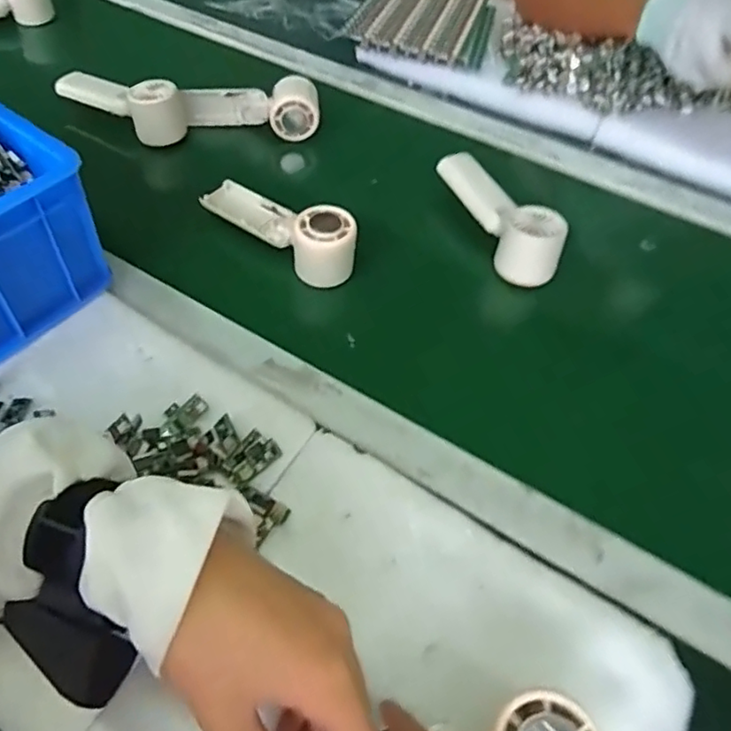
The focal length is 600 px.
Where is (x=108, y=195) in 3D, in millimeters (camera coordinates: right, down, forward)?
(-303, -202, 665)

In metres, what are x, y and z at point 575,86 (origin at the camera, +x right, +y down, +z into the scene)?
(0.252, -0.340, 0.713)

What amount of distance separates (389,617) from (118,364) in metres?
0.27

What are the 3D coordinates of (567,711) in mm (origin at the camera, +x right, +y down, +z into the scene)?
(96, 165, 315)

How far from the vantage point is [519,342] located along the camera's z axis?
24.64 inches

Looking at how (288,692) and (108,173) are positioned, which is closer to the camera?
(288,692)

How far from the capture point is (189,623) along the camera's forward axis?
0.835 feet

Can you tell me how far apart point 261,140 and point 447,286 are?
28.8 cm

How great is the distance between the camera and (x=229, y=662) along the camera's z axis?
0.26 meters

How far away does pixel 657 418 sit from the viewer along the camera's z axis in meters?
0.58

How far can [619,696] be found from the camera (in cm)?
37.0

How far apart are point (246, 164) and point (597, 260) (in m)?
0.45

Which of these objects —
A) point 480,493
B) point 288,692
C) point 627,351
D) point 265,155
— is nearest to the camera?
point 288,692

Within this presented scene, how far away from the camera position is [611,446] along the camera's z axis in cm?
58.8

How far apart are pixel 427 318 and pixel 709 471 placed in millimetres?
277

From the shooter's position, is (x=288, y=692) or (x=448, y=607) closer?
(x=288, y=692)

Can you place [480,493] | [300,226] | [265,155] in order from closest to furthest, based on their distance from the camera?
1. [480,493]
2. [300,226]
3. [265,155]

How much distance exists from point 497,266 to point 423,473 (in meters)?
0.23

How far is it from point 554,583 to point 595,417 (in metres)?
0.23

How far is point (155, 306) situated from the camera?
0.51 m

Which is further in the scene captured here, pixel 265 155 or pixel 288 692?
pixel 265 155

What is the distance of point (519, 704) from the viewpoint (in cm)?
31.7

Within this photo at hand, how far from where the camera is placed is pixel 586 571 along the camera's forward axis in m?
0.42
